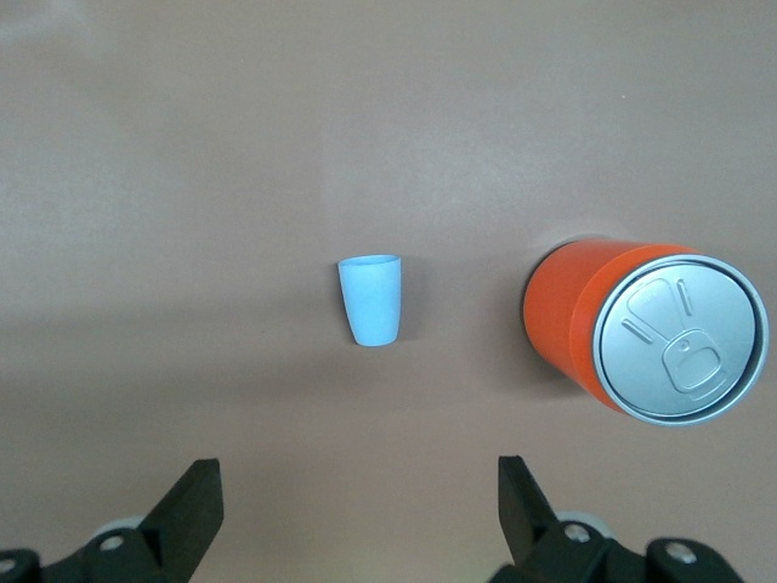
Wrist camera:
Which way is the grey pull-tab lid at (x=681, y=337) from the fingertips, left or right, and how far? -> 29.0 cm right.
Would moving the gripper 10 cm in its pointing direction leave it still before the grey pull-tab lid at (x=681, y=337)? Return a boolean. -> True
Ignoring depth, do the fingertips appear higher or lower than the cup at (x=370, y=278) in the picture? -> Lower.
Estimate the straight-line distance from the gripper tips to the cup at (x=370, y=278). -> 40.8 cm.
